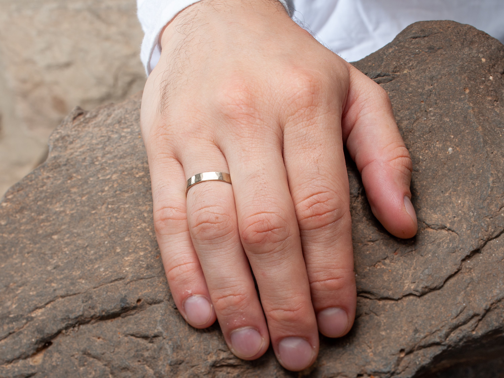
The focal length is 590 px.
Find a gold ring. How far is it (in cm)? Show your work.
Position in the image: (207, 178)
Endpoints: (187, 182), (229, 174)
Apparent size = √((229 - 187)² + (182 - 174)²) = 43 px
Physical size ≈ 1.9 cm
Depth = focal length · physical size / apparent size = 590 · 1.9 / 43 = 26.1 cm
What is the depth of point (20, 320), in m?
0.28
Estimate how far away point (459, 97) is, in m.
0.31
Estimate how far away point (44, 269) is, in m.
0.29
